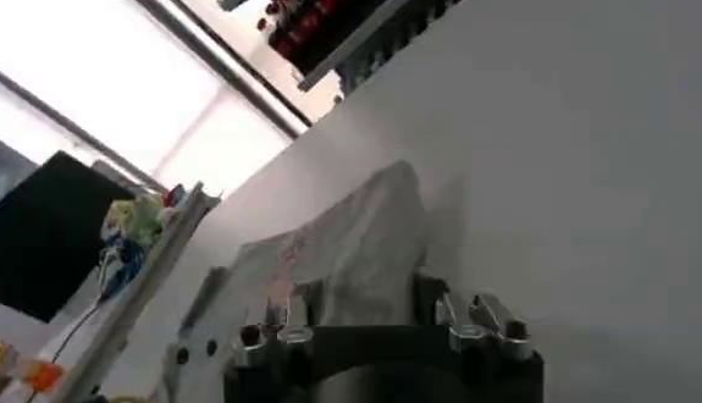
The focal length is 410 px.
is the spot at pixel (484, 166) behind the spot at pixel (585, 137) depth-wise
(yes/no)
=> yes
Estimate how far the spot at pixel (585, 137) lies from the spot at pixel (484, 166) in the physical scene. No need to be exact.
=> 0.06 meters
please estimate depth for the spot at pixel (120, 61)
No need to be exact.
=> 2.41 meters
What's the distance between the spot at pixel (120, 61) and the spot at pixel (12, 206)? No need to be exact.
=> 1.43 meters
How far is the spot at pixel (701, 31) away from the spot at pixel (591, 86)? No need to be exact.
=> 0.05 meters
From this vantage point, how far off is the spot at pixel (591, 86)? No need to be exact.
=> 0.23 meters
